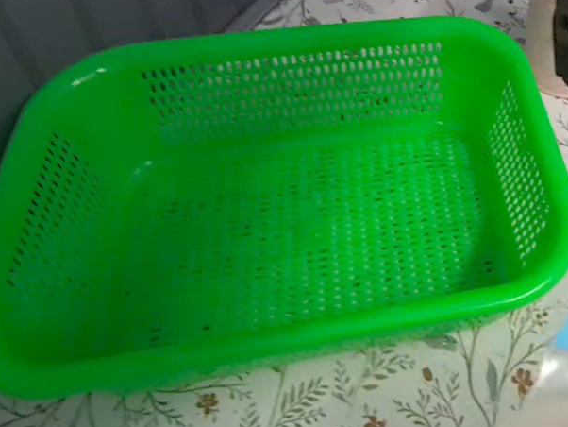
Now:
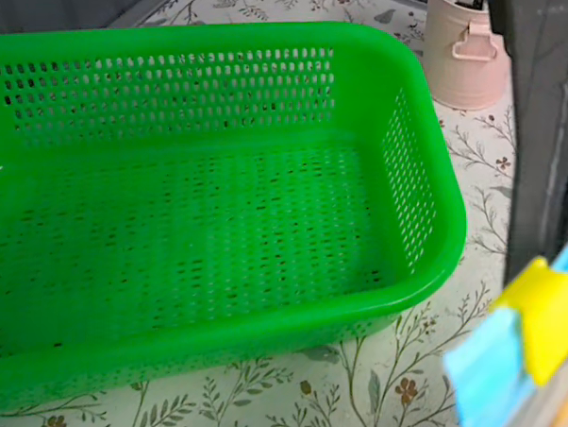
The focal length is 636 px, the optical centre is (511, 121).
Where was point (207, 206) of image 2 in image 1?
[328, 198]
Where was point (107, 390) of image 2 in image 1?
[250, 371]
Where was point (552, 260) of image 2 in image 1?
moved
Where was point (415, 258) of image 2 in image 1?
[527, 250]
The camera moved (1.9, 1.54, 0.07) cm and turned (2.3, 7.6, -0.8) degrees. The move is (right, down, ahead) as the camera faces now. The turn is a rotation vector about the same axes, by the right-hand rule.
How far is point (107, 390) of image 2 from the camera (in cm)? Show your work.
Match in image 1: (250, 371)
Lens distortion: small, but non-square pixels can throw off triangulation
Estimated depth ≈ 40.8 cm
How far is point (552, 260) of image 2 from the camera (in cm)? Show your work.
Match in image 1: it moved, so can't triangulate
Estimated depth ≈ 10.6 cm
